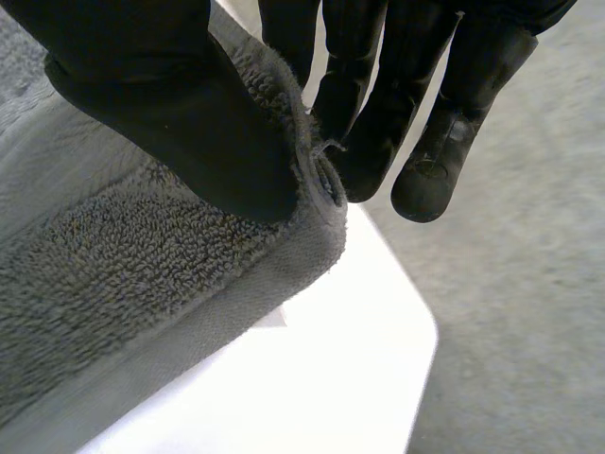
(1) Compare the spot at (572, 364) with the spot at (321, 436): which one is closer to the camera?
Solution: the spot at (321, 436)
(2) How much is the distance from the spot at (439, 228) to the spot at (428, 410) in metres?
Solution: approx. 0.406 metres
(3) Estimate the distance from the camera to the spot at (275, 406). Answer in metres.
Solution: approx. 0.348 metres
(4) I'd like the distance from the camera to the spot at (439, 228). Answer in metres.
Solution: approx. 0.641 metres
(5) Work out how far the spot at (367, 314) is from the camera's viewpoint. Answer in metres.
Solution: approx. 0.529 metres
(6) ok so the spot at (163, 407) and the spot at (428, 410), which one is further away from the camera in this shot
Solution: the spot at (428, 410)
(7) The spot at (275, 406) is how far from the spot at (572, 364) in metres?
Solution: approx. 0.542 metres
